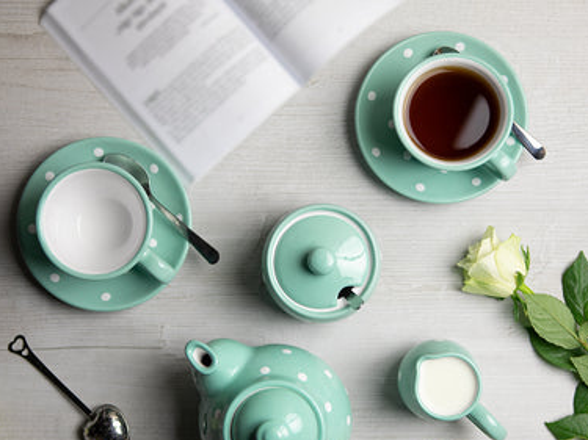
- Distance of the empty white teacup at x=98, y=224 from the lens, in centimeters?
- Approx. 77.8 centimeters
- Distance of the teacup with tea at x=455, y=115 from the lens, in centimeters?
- Approx. 78.2 centimeters
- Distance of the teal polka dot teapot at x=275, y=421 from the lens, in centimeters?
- Approx. 67.9 centimeters
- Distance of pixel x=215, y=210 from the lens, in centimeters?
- Approx. 81.2 centimeters
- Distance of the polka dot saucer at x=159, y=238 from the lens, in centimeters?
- Approx. 79.1 centimeters
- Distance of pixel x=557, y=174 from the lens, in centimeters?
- Approx. 82.8 centimeters
